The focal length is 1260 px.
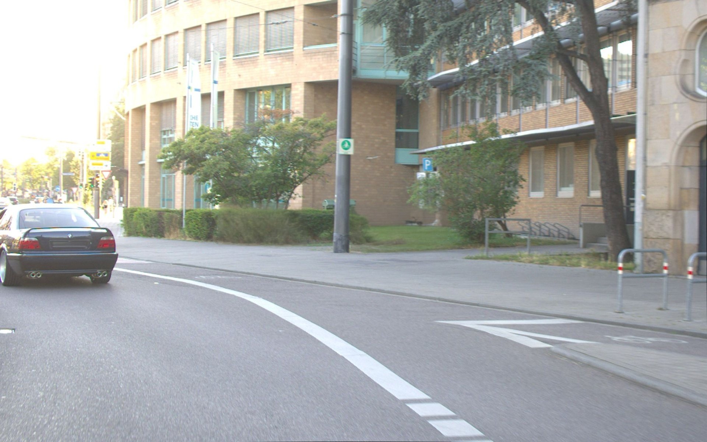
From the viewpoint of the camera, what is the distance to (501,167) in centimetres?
3646

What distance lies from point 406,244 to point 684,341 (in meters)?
20.6

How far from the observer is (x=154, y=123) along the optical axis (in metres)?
76.6

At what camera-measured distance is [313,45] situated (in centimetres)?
5753

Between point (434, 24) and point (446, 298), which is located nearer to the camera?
point (446, 298)

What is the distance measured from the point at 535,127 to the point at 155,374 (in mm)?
36430

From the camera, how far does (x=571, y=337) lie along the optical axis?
13572 mm

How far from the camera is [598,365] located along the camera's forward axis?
11030 millimetres

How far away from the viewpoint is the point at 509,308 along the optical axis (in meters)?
17.8

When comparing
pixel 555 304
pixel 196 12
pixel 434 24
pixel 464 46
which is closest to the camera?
pixel 555 304

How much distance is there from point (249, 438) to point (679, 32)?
60.9 ft

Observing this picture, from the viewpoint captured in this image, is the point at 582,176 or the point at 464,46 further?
the point at 582,176

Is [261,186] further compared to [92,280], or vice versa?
[261,186]

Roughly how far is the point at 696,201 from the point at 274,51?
1488 inches

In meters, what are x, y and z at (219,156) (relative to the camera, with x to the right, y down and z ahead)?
(-4.30, -1.95, 41.25)

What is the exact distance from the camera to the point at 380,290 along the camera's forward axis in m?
20.4

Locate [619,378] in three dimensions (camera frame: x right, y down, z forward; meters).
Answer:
(2.22, 1.33, 10.45)

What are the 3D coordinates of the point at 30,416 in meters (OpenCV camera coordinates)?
(-2.21, 1.37, 8.71)

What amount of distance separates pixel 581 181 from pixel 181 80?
30579 millimetres

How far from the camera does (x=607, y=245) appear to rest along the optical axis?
3341cm

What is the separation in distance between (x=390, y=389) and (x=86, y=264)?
1177 centimetres

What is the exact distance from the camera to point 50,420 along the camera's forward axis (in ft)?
27.9

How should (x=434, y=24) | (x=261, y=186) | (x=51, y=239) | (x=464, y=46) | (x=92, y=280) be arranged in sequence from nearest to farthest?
(x=51, y=239) → (x=92, y=280) → (x=464, y=46) → (x=434, y=24) → (x=261, y=186)
